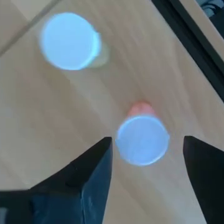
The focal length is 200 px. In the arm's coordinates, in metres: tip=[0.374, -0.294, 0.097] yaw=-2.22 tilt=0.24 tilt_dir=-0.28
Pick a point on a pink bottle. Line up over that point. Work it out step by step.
Pink bottle: at (142, 138)
Where the gripper would land: (148, 146)
Gap right in the picture ≈ -0.003 m
Gap up in the picture ≈ 0.006 m
Picture right, in the arm's axes = (cos(yaw), sin(yaw)) = (cos(-2.22), sin(-2.22)) = (-0.605, -0.797)
Picture up, in the arm's axes = (-sin(yaw), cos(yaw)) = (0.797, -0.605)
Move = gap right × picture right + gap up × picture up = -0.003 × (-0.605, -0.797) + 0.006 × (0.797, -0.605) = (0.007, -0.001) m
New position = tip + move = (0.374, -0.294) + (0.007, -0.001) = (0.381, -0.295) m
Distance to move = √(0.007² + (-0.001)²) = 0.007 m
Lined up before the move (within 0.02 m)? 0.007 < 0.02, so yes
